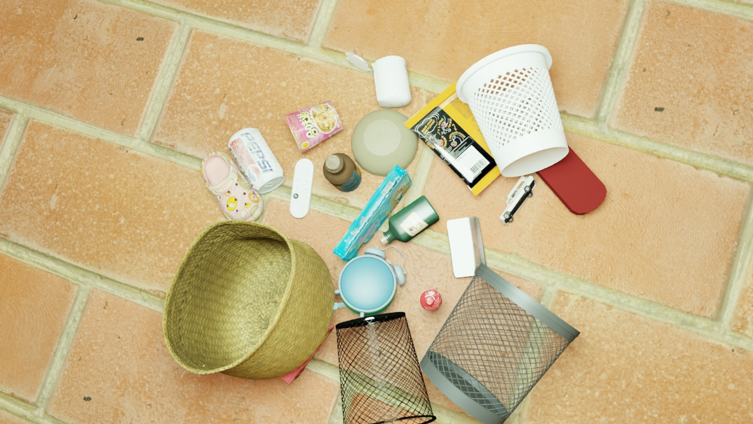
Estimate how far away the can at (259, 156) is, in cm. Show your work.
Opposite edges: (238, 130), (274, 189)
Real size ~ 15.4 cm
Apparent size = sqrt((274 - 238)**2 + (189 - 130)**2) = 69 px
Focal length ~ 540 px
Depth = focal length * real size / apparent size = 540 * 15.4 / 69 = 120.5 cm
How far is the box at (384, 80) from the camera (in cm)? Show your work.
Opposite edges: (347, 59), (405, 59)
Real size ~ 12.9 cm
Apparent size = 405 - 347 = 58 px
Depth = focal length * real size / apparent size = 540 * 12.9 / 58 = 120.1 cm
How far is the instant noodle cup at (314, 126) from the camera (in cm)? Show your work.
Opposite edges: (292, 135), (338, 113)
Real size ~ 11.3 cm
Apparent size = sqrt((338 - 292)**2 + (135 - 113)**2) = 51 px
Depth = focal length * real size / apparent size = 540 * 11.3 / 51 = 119.6 cm
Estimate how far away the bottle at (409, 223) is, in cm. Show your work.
Opposite edges: (381, 241), (432, 206)
Real size ~ 13.3 cm
Apparent size = sqrt((432 - 381)**2 + (241 - 206)**2) = 62 px
Depth = focal length * real size / apparent size = 540 * 13.3 / 62 = 115.8 cm
